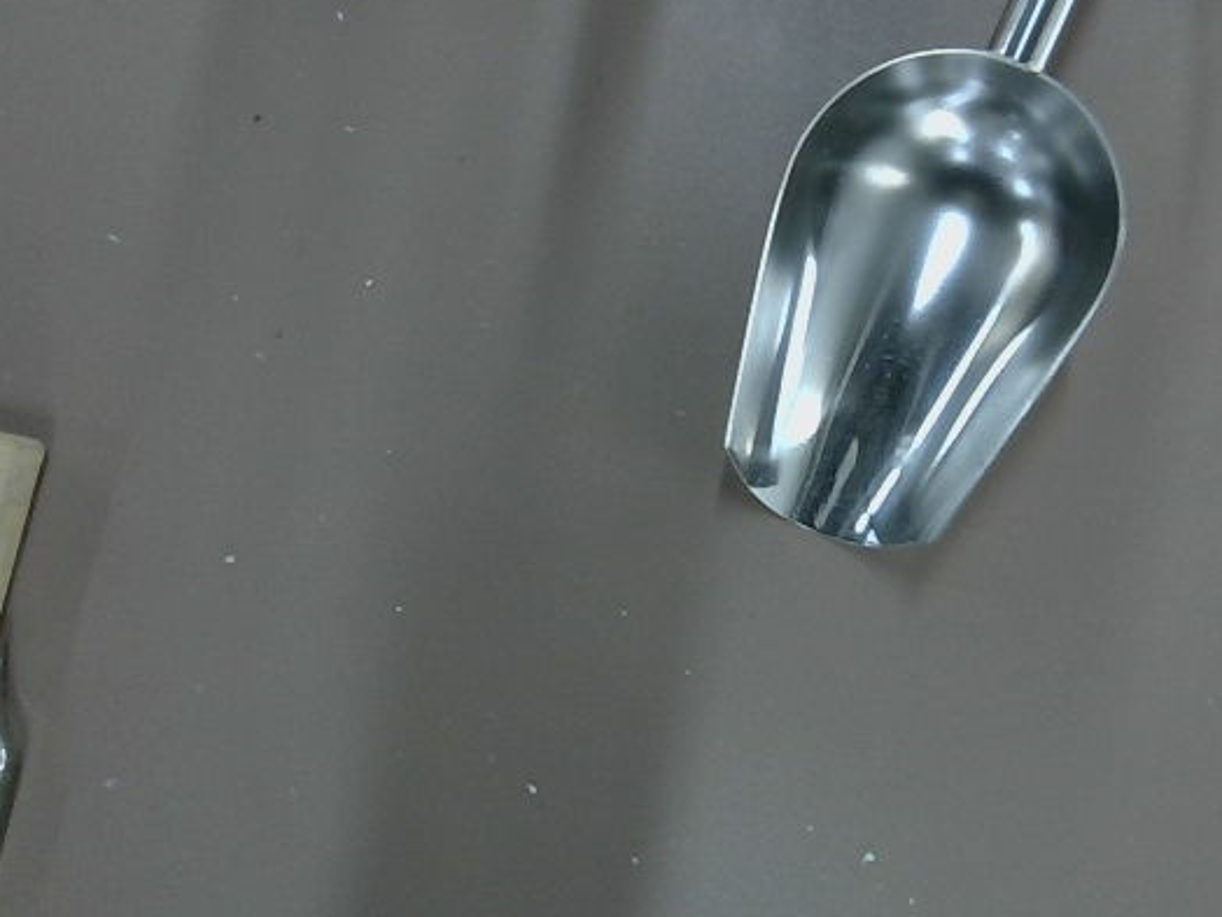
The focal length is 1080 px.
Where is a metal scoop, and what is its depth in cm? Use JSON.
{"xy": [945, 234], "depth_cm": 32.5}
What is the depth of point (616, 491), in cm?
33.7
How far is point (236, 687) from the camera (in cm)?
32.9
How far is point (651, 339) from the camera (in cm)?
34.4
